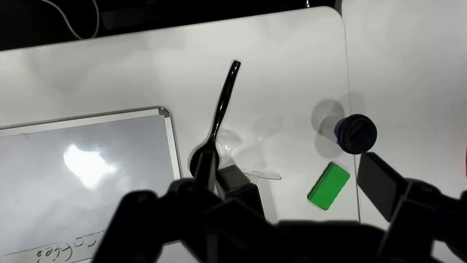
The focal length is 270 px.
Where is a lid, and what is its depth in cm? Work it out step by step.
Location: (356, 134)
Endpoints: (337, 140), (376, 127)
Size in pixels = √((376 - 337)² + (140 - 127)²) = 41 px
True size ≈ 7.8 cm
Depth = focal length · true size / size in pixels = 270 · 7.8 / 41 = 51.4 cm
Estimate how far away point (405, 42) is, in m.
0.615
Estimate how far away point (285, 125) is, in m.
0.578
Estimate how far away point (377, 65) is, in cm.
60.8
